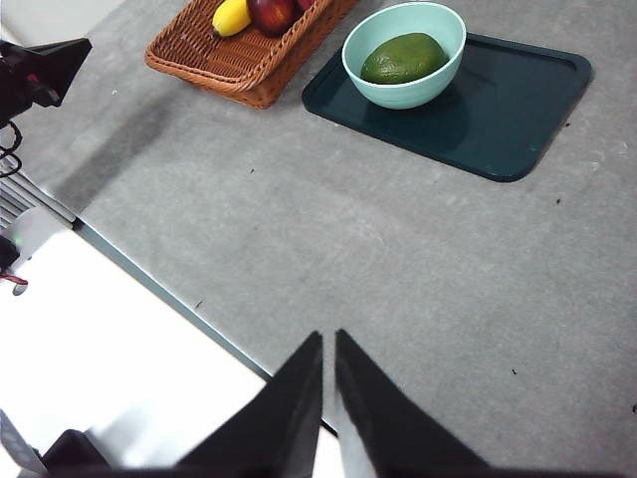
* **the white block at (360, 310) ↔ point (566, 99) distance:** no white block in view
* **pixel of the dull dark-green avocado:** (402, 58)
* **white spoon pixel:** not visible
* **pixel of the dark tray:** (518, 110)
